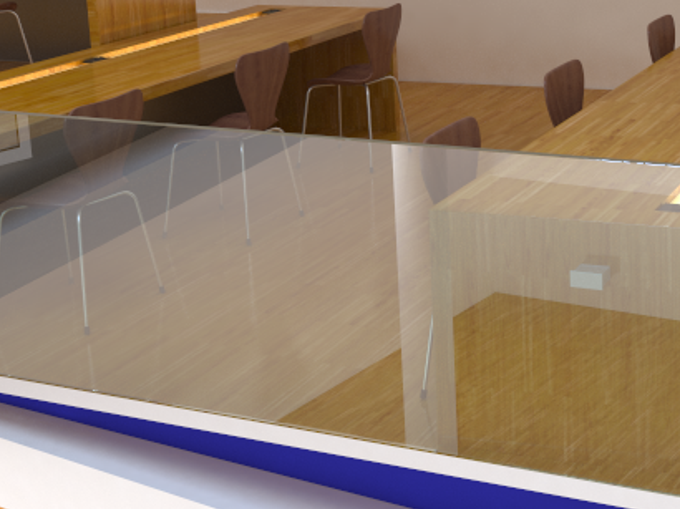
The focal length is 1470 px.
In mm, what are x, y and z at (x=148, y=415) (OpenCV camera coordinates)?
(-510, 430, 4079)

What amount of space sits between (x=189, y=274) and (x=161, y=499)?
2.11 feet

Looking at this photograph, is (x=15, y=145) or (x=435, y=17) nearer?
(x=15, y=145)

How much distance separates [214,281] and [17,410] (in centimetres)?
99

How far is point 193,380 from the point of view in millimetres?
3968

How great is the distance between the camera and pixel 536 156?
3260mm

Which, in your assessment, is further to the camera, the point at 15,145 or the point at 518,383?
the point at 15,145

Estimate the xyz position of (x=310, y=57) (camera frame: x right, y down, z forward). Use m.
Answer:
(-0.14, -0.98, 7.30)

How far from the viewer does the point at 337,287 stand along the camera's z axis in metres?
3.64

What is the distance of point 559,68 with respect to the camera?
477 centimetres

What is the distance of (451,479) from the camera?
392 cm

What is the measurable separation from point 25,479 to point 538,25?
4.65 m

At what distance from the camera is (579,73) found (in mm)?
4908

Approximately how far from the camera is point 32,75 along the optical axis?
5696 mm

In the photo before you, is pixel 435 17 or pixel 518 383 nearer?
pixel 518 383

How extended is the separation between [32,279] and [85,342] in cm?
23

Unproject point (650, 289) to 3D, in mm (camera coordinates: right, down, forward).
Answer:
(685, 78, 3204)

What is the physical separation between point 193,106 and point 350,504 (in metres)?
3.28

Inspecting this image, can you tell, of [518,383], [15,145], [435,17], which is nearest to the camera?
[518,383]

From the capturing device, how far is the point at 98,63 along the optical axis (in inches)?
230

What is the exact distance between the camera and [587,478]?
3.42 meters

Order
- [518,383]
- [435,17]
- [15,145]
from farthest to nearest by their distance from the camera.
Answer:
1. [435,17]
2. [15,145]
3. [518,383]

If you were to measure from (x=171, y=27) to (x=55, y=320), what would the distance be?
2849 millimetres
